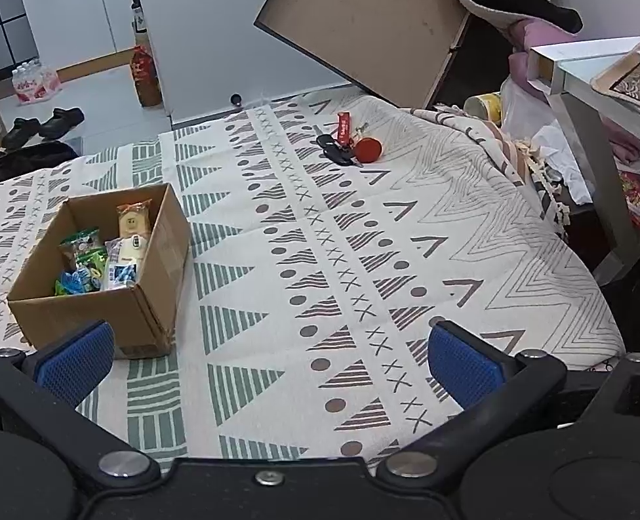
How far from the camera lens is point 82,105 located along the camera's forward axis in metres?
2.257

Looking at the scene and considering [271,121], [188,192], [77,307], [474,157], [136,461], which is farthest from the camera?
[271,121]

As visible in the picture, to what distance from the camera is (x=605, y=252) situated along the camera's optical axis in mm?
775

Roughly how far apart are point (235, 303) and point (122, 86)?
2.293 meters

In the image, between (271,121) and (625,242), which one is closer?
(625,242)

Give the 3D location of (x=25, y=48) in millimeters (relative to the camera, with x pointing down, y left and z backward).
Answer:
(-1483, 2107, -2815)

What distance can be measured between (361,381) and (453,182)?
321mm

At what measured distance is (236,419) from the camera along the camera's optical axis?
1.409 ft

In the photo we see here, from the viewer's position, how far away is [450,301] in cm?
51.1

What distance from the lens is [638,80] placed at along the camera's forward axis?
1.227ft

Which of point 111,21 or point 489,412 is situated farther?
point 111,21

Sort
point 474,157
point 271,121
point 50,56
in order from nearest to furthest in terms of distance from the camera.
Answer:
point 474,157 → point 271,121 → point 50,56

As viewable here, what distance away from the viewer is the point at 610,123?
691 mm

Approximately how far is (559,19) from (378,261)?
23.84 inches

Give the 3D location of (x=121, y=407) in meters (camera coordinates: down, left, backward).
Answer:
(0.150, 0.190, -0.440)

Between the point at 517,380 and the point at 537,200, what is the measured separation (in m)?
0.603

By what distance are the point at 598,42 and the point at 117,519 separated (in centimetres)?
59.9

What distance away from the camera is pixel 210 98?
1844mm

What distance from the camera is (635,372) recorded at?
0.079 metres

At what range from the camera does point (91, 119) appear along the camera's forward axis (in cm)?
212.2

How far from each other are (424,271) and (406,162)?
228 millimetres

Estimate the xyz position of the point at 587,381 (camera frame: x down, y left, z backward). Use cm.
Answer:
(2.5, -5.4, -8.5)

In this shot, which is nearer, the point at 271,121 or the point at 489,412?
the point at 489,412
